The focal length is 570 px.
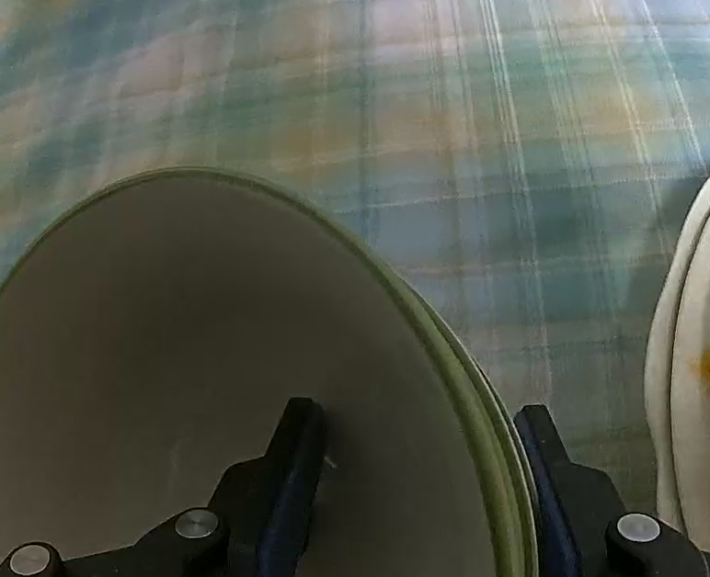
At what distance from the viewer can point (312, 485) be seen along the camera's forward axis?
0.10 meters

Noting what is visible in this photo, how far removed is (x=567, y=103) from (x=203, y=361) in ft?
0.56

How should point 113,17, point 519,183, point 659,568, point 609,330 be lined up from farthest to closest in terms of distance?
point 113,17
point 519,183
point 609,330
point 659,568

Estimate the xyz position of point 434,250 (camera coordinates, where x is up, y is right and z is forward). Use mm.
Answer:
(14, 28, 200)

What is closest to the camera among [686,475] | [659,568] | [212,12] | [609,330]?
[659,568]

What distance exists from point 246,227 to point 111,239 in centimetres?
3.2

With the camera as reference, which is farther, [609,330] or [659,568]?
[609,330]

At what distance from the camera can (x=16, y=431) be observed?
11.3 cm

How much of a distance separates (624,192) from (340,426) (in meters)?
0.14

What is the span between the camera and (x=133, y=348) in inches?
4.83

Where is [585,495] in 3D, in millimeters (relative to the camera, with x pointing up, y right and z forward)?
(-34, 36, 82)

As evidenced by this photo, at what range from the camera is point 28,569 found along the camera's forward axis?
2.62 inches

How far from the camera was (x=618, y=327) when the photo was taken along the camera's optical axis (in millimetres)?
175

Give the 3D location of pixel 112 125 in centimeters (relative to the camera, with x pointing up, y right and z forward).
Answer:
(8.1, -12.5, 26.2)

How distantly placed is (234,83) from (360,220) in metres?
0.10

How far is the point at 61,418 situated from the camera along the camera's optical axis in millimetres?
120

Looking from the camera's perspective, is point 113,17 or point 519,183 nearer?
point 519,183

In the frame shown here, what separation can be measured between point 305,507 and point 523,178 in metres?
0.15

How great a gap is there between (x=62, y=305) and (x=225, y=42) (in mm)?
195

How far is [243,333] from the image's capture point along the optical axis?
4.67 inches

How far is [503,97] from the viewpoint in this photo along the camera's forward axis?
0.703 ft

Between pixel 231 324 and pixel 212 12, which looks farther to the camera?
pixel 212 12

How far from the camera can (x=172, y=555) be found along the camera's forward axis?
0.235ft
